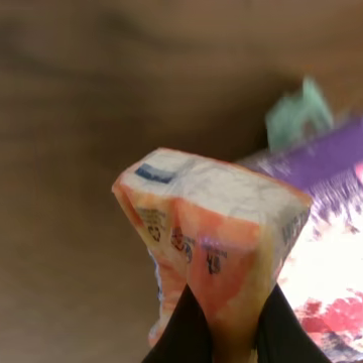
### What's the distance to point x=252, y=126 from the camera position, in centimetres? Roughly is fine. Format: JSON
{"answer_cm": 25}

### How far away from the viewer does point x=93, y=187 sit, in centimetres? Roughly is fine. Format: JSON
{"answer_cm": 21}

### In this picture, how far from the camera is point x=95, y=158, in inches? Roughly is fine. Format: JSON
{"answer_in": 8}

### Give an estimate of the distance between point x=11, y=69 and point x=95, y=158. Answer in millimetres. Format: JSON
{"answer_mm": 70}

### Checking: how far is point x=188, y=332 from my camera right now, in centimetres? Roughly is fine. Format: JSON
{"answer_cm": 7}

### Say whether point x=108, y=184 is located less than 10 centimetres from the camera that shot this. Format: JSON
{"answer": false}

